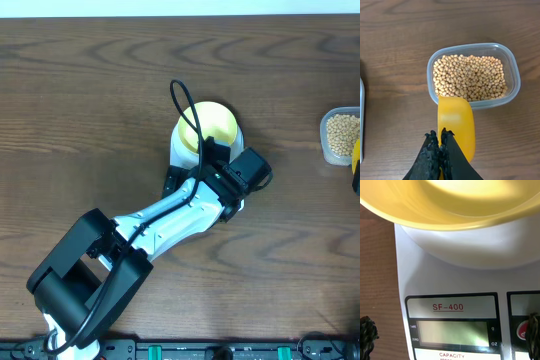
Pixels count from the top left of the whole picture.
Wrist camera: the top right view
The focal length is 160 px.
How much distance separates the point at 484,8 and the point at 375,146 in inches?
16.67

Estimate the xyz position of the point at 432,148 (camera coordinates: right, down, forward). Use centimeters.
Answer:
(-0.8, 2.6, 7.3)

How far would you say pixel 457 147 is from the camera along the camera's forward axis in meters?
0.07

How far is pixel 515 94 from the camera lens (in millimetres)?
283

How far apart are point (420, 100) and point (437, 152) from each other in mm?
288

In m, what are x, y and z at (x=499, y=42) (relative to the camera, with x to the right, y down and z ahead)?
(0.117, -0.114, 0.399)

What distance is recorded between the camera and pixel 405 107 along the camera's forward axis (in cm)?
34.7

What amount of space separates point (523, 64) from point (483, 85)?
12.9 centimetres

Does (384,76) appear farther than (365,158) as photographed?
Yes

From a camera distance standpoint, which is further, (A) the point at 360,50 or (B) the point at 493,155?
(A) the point at 360,50

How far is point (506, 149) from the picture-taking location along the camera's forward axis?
1.065 ft

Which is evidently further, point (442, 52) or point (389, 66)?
point (389, 66)

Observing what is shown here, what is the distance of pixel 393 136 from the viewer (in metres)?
0.33

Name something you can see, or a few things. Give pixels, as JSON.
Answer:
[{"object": "clear tub", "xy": [515, 83]}, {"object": "yellow scoop", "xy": [455, 120]}]

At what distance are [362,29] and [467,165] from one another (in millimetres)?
463

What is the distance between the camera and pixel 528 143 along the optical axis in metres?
0.33

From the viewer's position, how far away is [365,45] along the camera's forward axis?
395 millimetres

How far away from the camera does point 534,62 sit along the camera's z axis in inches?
15.07
